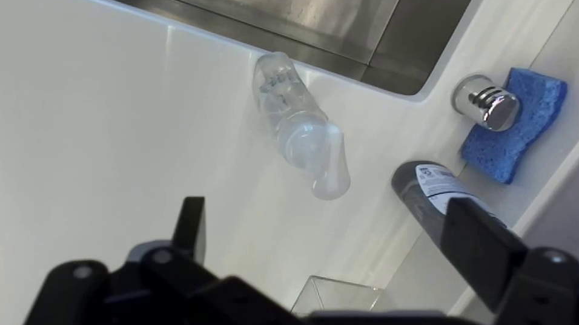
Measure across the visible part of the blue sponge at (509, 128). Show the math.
Real size ≈ 11.0 cm
Edges: (481, 172), (545, 75)
Size in pixels = √((545 − 481)² + (172 − 75)²) = 116 px
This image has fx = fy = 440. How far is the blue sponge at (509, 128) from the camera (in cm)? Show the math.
Depth = focal length × real size ÷ size in pixels = 440 × 11.0 ÷ 116 = 41.7 cm
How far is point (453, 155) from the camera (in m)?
0.514
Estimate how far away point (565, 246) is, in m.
0.416
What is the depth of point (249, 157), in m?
0.483
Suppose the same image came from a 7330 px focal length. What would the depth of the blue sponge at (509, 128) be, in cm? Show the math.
Depth = focal length × real size ÷ size in pixels = 7330 × 11.0 ÷ 116 = 695.1 cm
